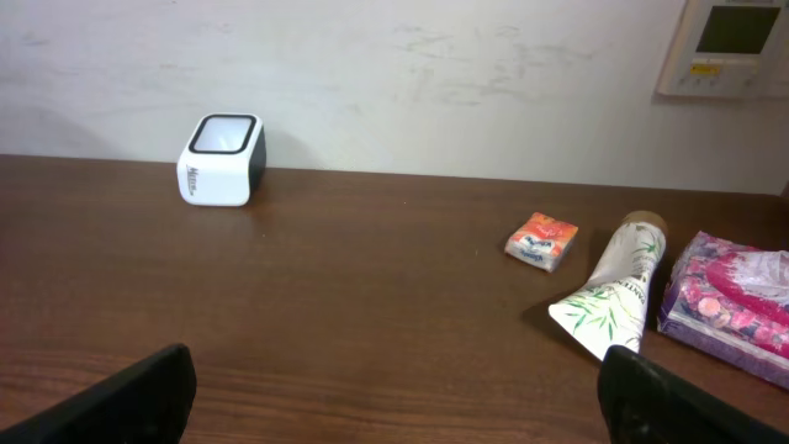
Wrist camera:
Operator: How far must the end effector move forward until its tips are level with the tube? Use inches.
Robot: 7.3 inches
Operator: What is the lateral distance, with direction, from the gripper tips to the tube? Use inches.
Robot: right: 6.5 inches
